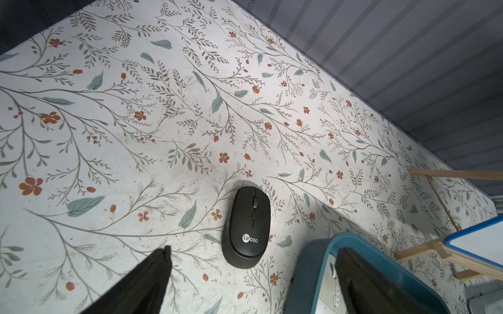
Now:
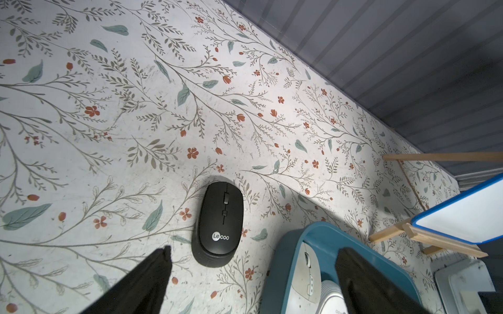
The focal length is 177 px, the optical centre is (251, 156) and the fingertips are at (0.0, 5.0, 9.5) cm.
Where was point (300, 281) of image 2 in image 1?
[325, 291]
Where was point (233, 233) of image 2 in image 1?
[262, 236]
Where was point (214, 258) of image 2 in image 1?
[243, 259]
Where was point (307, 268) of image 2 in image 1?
[332, 279]
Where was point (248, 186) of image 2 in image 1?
[274, 192]
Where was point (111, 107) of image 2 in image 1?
[156, 112]
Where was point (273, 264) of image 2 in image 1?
[298, 271]
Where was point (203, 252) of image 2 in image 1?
[233, 252]
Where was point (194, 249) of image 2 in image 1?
[224, 248]
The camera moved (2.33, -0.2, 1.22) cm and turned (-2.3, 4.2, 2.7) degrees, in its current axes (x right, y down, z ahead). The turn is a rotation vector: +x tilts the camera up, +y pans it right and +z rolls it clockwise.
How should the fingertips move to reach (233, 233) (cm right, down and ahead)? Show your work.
Match in image 1: (262, 236)
Lens distortion: small
With the camera's turn undone = (262, 236) rotated by (2.3, -4.2, -2.7) degrees = (252, 227)
Disparity in x = 252 - 233 = 19 px
Pixels from centre = 252 - 251 = 1 px
Depth = (focal length * move right - pixels from centre * move ahead) / disparity = (177 * 2.33 - 1 * 1.22) / 19 = (412.41 - 1.22) / 19 = 411.19 / 19 = 21.6 cm
Right of the camera ≈ -2.1 cm
Down from the camera ≈ 8.8 cm
From the fingertips = (right, down, depth) - fingertips = (-2.1, 8.8, 21.6) - (0.0, 5.0, 9.5) = (-2.1, 3.8, 12.1) cm
Is that point where the fingertips would close? no
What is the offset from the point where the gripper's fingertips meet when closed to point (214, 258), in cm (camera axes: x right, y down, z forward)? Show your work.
Match in image 1: (243, 259)
Lens distortion: small
With the camera's turn undone = (243, 259) rotated by (2.3, -4.2, -2.7) degrees = (235, 251)
Disparity in x = 235 - 214 = 21 px
Pixels from centre = 235 - 251 = -16 px
Depth = (focal length * move right - pixels from centre * move ahead) / disparity = (177 * 2.33 - (-16) * 1.22) / 21 = (412.41 - (-19.52)) / 21 = 431.93 / 21 = 20.6 cm
Right of the camera ≈ -4.3 cm
Down from the camera ≈ 11.2 cm
From the fingertips = (right, down, depth) - fingertips = (-4.3, 11.2, 20.6) - (0.0, 5.0, 9.5) = (-4.3, 6.2, 11.1) cm
Is that point where the fingertips would close? no
